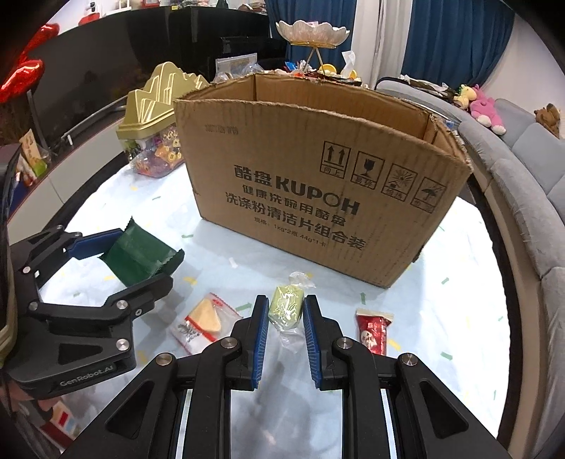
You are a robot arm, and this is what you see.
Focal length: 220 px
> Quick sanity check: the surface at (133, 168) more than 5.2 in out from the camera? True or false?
True.
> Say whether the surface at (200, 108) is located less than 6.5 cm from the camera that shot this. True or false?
False.
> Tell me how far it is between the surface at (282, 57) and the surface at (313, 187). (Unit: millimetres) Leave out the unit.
2585
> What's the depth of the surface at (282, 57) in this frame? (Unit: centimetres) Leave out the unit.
175.9
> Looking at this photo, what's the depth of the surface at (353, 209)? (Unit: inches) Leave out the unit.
5.9
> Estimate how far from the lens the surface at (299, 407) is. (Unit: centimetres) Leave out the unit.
13.6
